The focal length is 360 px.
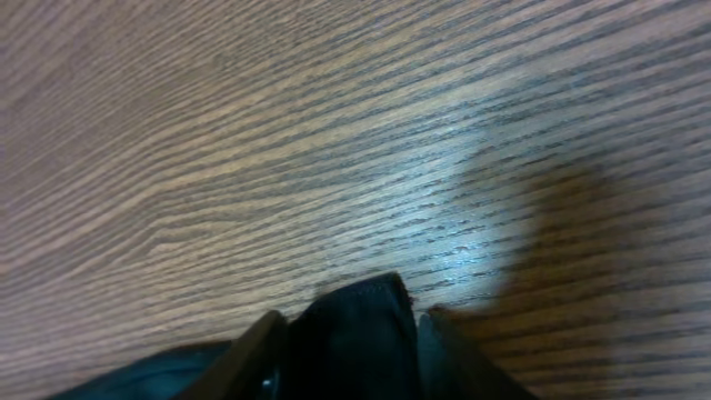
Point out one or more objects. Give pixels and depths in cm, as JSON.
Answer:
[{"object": "black hem", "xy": [356, 356], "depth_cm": 10.7}]

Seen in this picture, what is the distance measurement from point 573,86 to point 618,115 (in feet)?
0.040

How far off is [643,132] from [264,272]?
0.111 m

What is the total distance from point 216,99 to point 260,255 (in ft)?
0.196

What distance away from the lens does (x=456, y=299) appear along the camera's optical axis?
9.7cm

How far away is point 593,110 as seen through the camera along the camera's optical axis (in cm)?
8.7

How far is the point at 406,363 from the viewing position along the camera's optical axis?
10.0 cm

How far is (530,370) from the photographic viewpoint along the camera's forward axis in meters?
0.089

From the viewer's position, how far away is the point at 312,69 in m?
0.117

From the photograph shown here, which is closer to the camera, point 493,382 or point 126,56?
point 493,382

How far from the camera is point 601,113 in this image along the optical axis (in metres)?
0.086

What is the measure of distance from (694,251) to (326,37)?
0.112 meters

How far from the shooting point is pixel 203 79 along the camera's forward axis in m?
0.135

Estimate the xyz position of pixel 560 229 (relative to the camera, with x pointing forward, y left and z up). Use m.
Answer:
(0.088, -0.051, -0.008)

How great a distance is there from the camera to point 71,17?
0.169 meters

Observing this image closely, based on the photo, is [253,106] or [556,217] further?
[253,106]

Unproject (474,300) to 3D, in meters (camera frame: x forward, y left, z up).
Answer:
(0.095, -0.032, -0.027)

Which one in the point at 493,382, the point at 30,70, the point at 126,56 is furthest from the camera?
the point at 30,70
